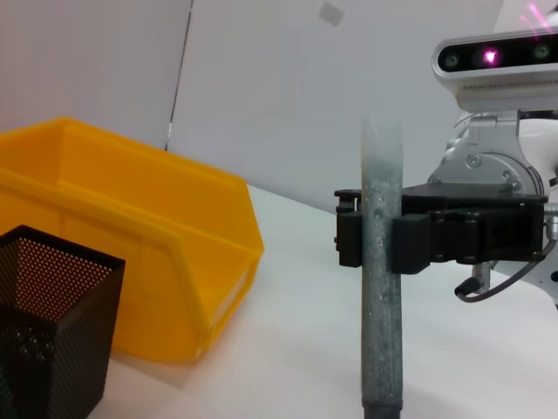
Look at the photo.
1. Can you tell if the pen holder near (52, 323) is more than 40 centimetres away from the camera? Write 1 for yes and 0 for no.
0
2. At what distance from the camera does point (28, 182) appear? Spell it out.
thirty-six centimetres
3. please estimate depth for point (464, 376)
Spell it out.
fifty centimetres
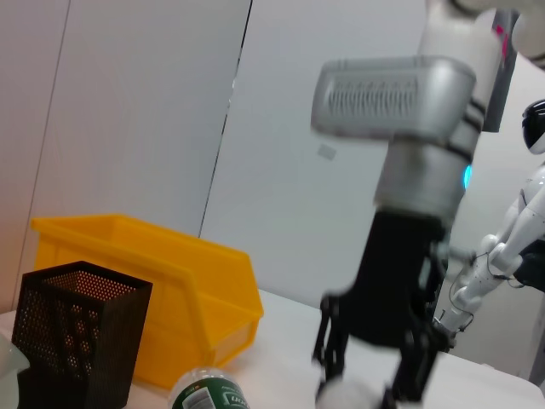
4. Can you tell if point (101, 129) is more than 40 centimetres away from the camera? Write 1 for yes and 0 for no.
1
5. At what distance from the camera does point (186, 389) appear? Spell it out.
forty centimetres
6. please estimate depth for point (366, 204)
Spell it out.
eighty-seven centimetres
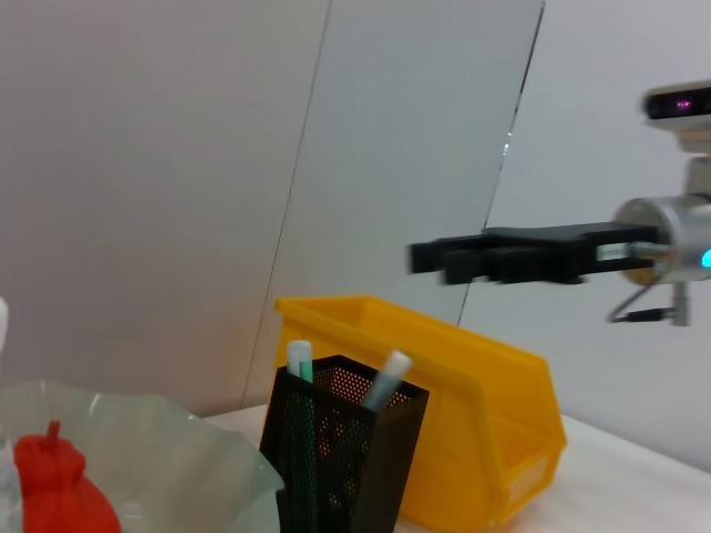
7. Can you tell if the glue near (386, 381) is more than 90 centimetres away from the camera? Write 1 for yes and 0 for no.
0
8. At what distance from the camera does point (361, 291) appear? Spell it out.
seventy-four centimetres
9. please estimate depth for point (150, 210)
Spell it out.
forty-nine centimetres
